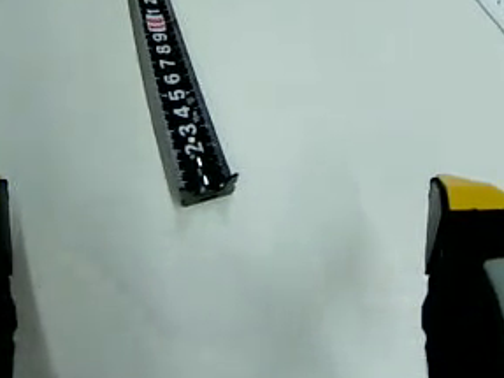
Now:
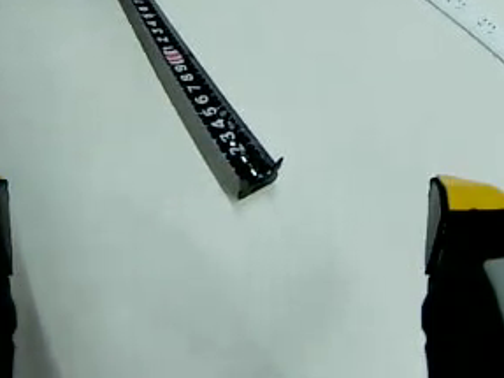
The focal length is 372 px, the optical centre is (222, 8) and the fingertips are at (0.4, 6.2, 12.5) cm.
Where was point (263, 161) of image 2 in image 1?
[219, 169]
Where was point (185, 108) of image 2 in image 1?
[151, 85]
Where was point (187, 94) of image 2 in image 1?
[156, 70]
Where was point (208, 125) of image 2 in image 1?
[168, 112]
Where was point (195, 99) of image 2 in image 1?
[165, 77]
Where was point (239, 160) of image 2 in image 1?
[192, 162]
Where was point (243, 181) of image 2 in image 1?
[188, 189]
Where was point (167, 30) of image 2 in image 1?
out of view
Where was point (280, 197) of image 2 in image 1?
[235, 207]
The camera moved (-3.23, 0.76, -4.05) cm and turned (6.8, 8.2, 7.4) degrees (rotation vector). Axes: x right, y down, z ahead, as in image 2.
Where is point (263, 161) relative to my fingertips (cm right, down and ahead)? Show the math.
Match in image 1: (219, 169)
Lens distortion: significant, but it mostly cancels in the depth
Corrected for the turn = (219, 169) rotated by (-6.8, -8.2, -7.4) degrees = (189, 229)
Disparity in x = 189 − 263 = -74 px
Pixels from centre = 189 − 222 = -33 px
Depth = (focal length × move right − pixels from centre × move ahead) / disparity = (372 × (-3.23) − (-33) × (-4.05)) / (-74) = (-1201.56 − 133.65) / (-74) = -1335.21 / (-74) = 18.0 cm
Right of the camera ≈ 2.1 cm
Down from the camera ≈ 7.9 cm
Offset = (right, down, depth) − fingertips = (2.1, 7.9, 18.0) − (0.4, 6.2, 12.5) = (1.7, 1.7, 5.5) cm
If I closed now, would that point be between the fingertips? no
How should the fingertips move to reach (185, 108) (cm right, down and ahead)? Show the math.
Match in image 1: (151, 85)
Lens distortion: small
Corrected for the turn = (151, 85) rotated by (-6.8, -8.2, -7.4) degrees = (105, 149)
Disparity in x = 105 − 185 = -80 px
Pixels from centre = 105 − 222 = -117 px
Depth = (focal length × move right − pixels from centre × move ahead) / disparity = (372 × (-3.23) − (-117) × (-4.05)) / (-80) = (-1201.56 − 473.85) / (-80) = -1675.41 / (-80) = 20.9 cm
Right of the camera = (x − centre x) × depth / focal length = (185 − 222) × 20.9 / 372 = -2.1 cm
Down from the camera = (y − centre y) × depth / focal length = (108 − 8) × 20.9 / 372 = 5.6 cm
Offset = (right, down, depth) − fingertips = (-2.1, 5.6, 20.9) − (0.4, 6.2, 12.5) = (-2.5, -0.6, 8.4) cm
If I closed now, would that point be between the fingertips? no
